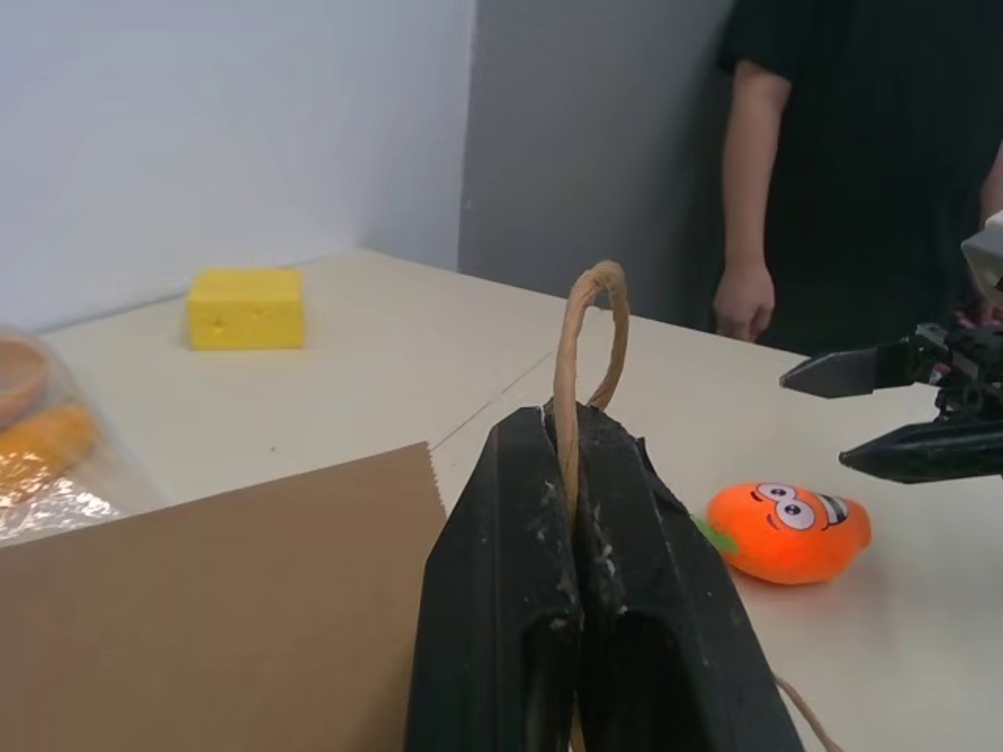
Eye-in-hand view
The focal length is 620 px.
- Give me the width of the carrot plush at (795, 536), please.
- about 52 mm
- Where along the depth axis is the carrot plush at (795, 536), counting from the camera?
- about 327 mm
- Report the longest visible dimension of the carrot plush at (795, 536).
- about 80 mm
